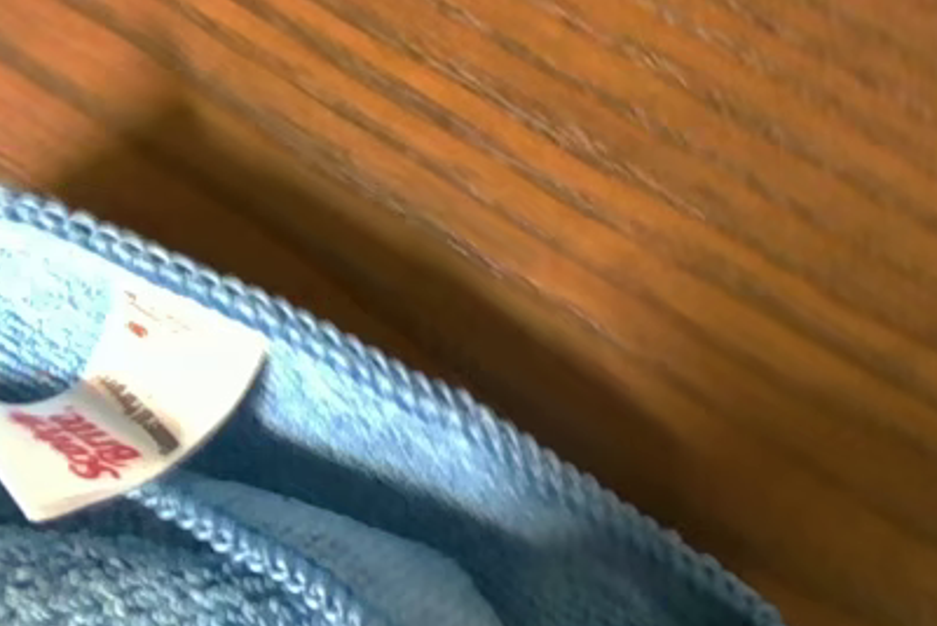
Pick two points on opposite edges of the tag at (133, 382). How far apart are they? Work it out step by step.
True size ≈ 3.2 cm
Edge pixels: (5, 485), (219, 314)
Size in the image = √((219 - 5)² + (485 - 314)²) = 274 px
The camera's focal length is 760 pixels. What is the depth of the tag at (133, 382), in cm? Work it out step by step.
Depth = focal length · true size / size in the image = 760 · 3.2 / 274 = 8.9 cm
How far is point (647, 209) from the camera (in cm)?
10.6
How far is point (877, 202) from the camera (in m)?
0.102
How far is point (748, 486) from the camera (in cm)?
10.7
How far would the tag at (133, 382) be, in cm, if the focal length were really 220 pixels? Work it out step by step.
Depth = focal length · true size / size in the image = 220 · 3.2 / 274 = 2.6 cm
